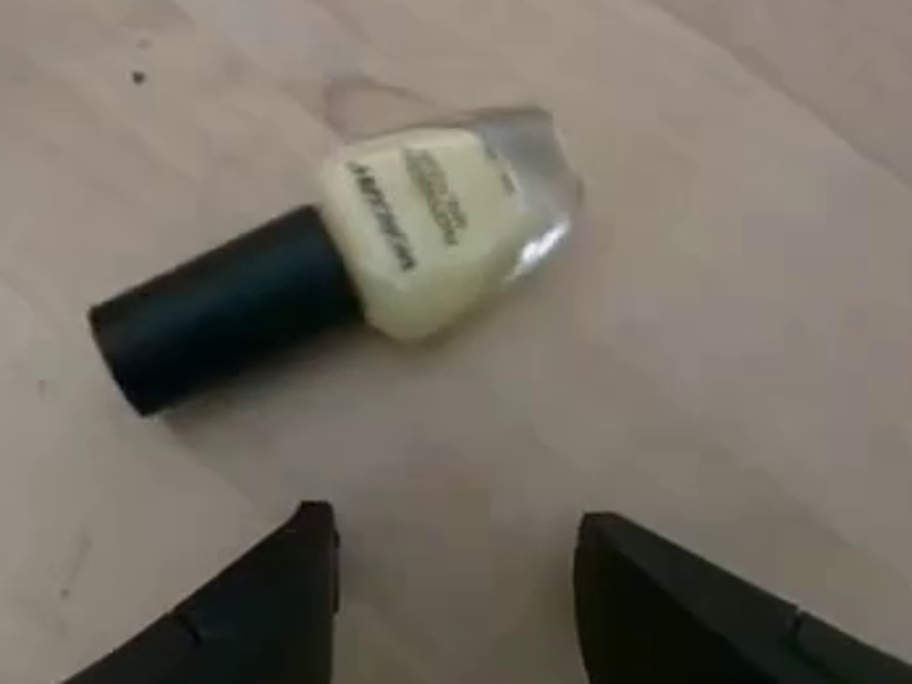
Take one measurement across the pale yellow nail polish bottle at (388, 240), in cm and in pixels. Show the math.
True size ≈ 6.7 cm
Edges: (117, 376), (562, 153)
Size in pixels = √((562 − 117)² + (376 − 153)²) = 498 px
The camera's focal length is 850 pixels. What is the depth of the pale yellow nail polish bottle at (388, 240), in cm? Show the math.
Distance = focal length × true size / size in pixels = 850 × 6.7 / 498 = 11.4 cm
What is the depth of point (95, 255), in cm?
11.7
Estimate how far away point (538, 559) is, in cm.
10.8
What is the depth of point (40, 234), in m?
0.118
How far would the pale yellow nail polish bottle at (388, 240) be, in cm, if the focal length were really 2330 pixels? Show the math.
Distance = focal length × true size / size in pixels = 2330 × 6.7 / 498 = 31.3 cm
